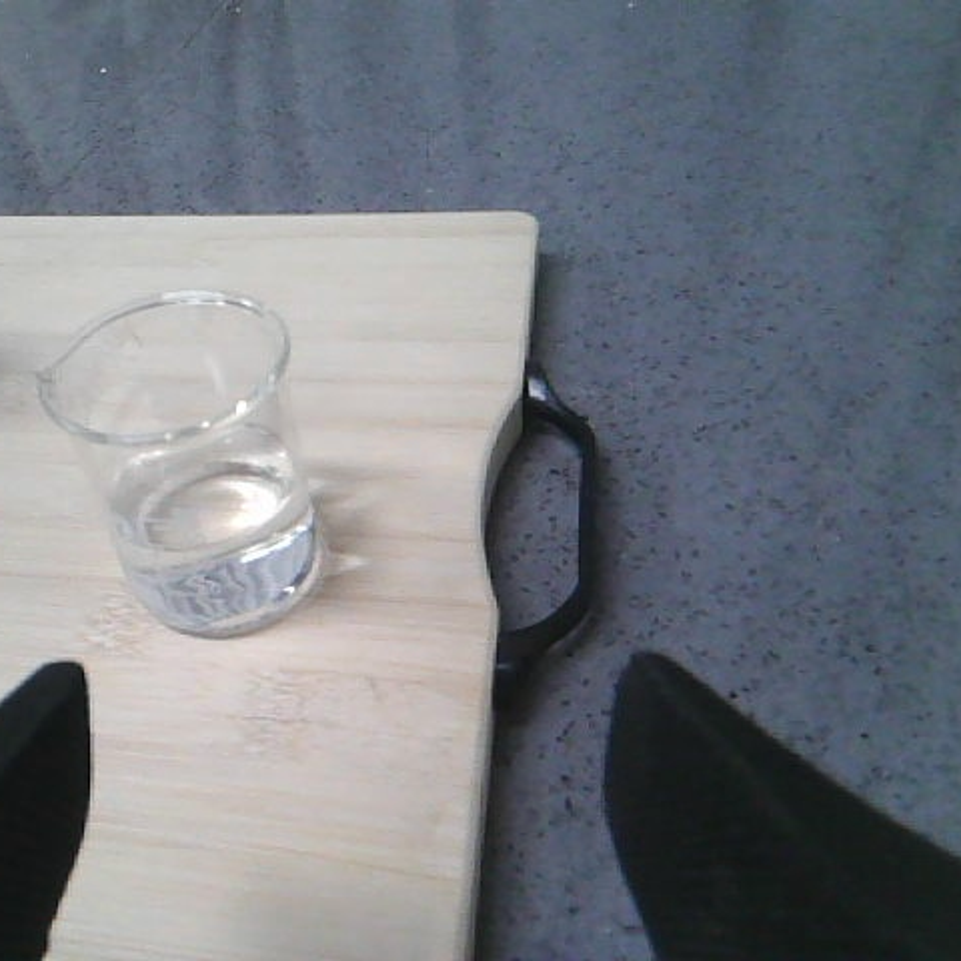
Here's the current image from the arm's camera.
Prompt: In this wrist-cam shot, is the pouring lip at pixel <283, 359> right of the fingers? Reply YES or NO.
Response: NO.

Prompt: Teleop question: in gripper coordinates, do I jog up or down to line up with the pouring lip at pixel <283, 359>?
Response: It's up.

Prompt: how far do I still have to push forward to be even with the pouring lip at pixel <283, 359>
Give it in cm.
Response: 8.3 cm from the fingertips.

